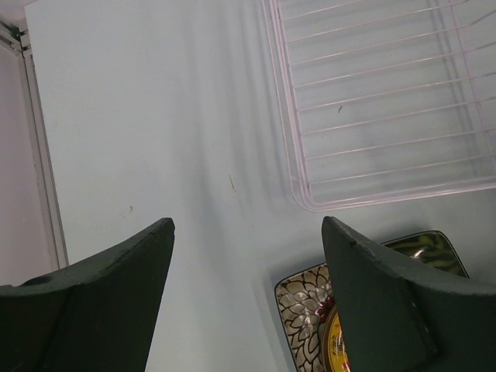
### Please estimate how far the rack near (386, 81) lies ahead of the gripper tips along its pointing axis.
23.4cm from the fingertips.

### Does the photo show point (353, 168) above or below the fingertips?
In the photo, point (353, 168) is above the fingertips.

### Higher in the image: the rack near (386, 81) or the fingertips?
The rack near (386, 81) is higher in the image.

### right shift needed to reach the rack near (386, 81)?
Yep

